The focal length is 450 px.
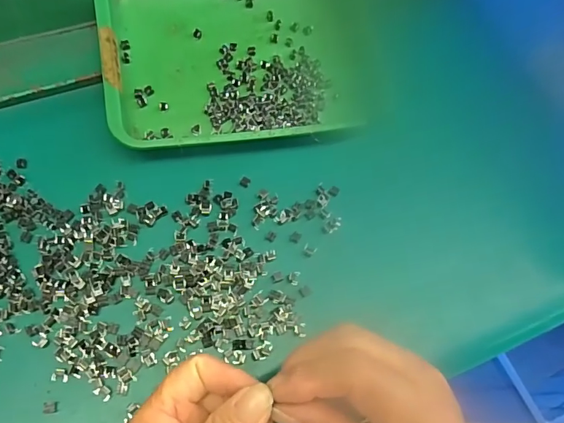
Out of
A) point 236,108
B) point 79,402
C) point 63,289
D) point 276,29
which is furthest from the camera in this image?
point 276,29

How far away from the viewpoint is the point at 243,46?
37.4 centimetres

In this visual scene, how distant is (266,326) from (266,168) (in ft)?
0.390

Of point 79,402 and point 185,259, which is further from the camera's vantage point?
point 185,259

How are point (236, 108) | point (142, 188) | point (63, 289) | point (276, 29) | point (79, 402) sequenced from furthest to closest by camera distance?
1. point (276, 29)
2. point (236, 108)
3. point (142, 188)
4. point (63, 289)
5. point (79, 402)

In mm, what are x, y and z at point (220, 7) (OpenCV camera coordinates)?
(-54, -170, 388)

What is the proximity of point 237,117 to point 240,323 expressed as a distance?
160 mm

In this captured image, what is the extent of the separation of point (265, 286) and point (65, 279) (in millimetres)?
130

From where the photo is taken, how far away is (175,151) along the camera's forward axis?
12.65 inches

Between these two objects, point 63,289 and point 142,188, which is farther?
point 142,188

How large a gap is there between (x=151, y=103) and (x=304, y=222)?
0.484 ft

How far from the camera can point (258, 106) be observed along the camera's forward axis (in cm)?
35.6

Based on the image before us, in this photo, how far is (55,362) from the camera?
0.808 ft

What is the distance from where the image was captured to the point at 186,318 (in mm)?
276

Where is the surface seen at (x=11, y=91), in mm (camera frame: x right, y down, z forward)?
(-204, -91, 324)

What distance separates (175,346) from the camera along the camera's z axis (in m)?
0.267

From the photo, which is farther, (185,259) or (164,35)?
(164,35)

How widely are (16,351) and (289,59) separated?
0.977 feet

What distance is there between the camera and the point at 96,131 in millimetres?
322

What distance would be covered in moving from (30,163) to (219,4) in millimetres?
205

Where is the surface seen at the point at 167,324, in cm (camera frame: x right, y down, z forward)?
(-7.4, 7.2, 27.2)

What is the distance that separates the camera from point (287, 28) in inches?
15.53

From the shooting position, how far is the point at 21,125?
0.315 m
